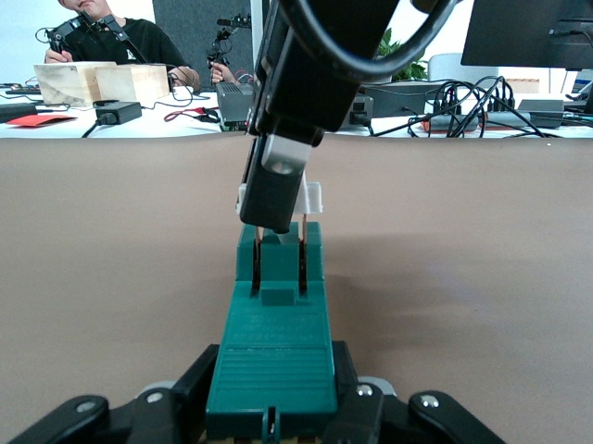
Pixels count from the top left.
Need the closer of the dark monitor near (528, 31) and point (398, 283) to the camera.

point (398, 283)

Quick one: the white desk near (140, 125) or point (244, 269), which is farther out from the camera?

the white desk near (140, 125)

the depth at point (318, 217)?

30.4 centimetres

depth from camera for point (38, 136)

58.7 centimetres

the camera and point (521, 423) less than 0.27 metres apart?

yes

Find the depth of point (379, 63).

10.7 centimetres

